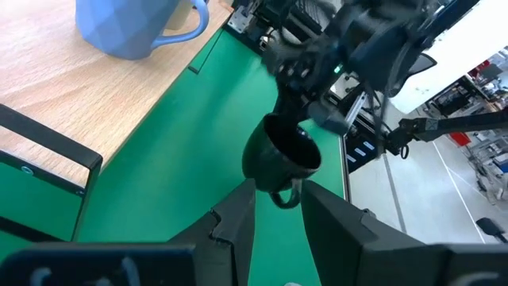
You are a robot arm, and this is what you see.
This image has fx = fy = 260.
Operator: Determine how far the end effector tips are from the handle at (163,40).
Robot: It measures 216 mm.
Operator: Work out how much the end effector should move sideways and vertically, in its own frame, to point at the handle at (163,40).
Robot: It's 103 mm to the left and 67 mm up.
